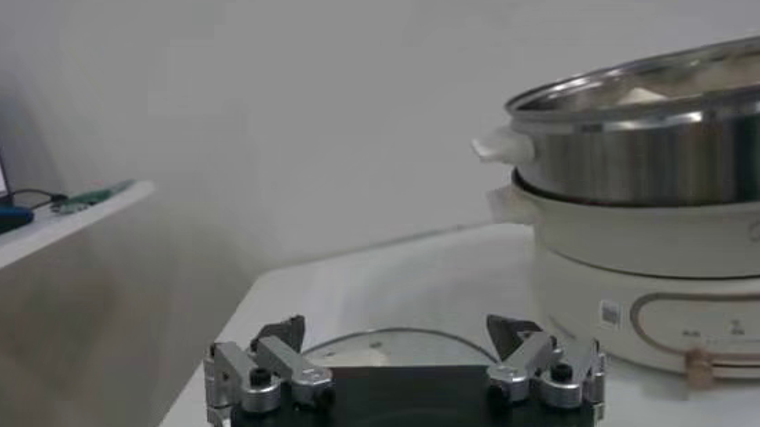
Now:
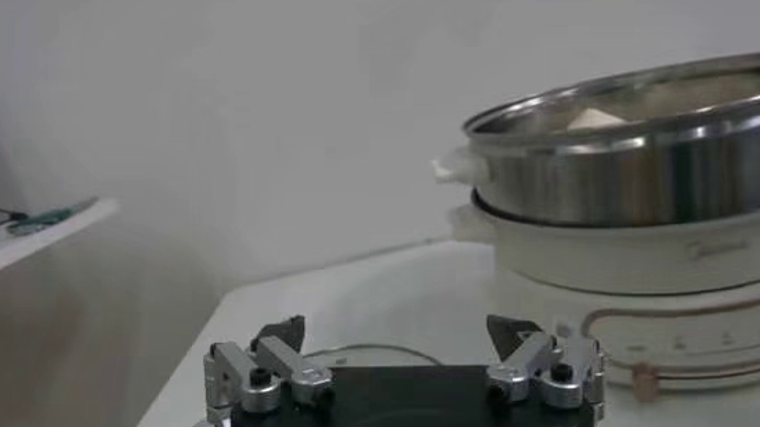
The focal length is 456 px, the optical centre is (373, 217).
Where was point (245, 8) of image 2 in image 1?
out of view
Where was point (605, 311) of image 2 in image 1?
[657, 295]
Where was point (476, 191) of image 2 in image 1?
[517, 172]
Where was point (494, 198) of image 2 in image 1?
[537, 178]
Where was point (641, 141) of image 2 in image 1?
[698, 116]
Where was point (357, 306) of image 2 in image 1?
[389, 290]
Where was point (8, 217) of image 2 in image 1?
[50, 199]
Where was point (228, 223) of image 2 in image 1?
[260, 207]
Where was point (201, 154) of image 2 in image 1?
[234, 137]
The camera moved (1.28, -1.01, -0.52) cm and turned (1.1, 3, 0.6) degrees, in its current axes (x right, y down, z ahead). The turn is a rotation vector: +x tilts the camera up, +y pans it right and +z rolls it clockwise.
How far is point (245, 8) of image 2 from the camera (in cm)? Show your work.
Same point in image 1: out of view, so can't triangulate
Depth by eye ≈ 67.5 cm
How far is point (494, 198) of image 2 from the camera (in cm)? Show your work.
Same point in image 1: (537, 178)
Lens distortion: small
With the camera's turn undone = (537, 178) rotated by (-1.1, -3, -0.6) degrees = (510, 186)
Shift in x = 510 − 494 = 16 px
Pixels from centre = 510 − 373 = 137 px
Depth = (focal length × move right − pixels from centre × move ahead) / shift = (456 × 1.28 − 137 × (-0.52)) / 16 = (583.68 − (-71.24)) / 16 = 654.92 / 16 = 40.9 cm
